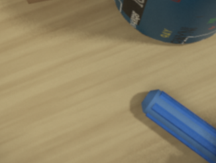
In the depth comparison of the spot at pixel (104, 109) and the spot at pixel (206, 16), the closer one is the spot at pixel (206, 16).
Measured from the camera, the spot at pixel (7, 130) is 146 millimeters away.
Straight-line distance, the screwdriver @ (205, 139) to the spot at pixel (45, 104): 80 millimeters.
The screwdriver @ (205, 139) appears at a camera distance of 133 millimeters.
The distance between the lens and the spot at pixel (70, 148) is 146 millimeters.
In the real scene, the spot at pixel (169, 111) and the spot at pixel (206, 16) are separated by 46 millimeters, point to point.
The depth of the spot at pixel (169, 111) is 136 millimeters.
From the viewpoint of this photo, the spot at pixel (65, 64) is 153 millimeters away.
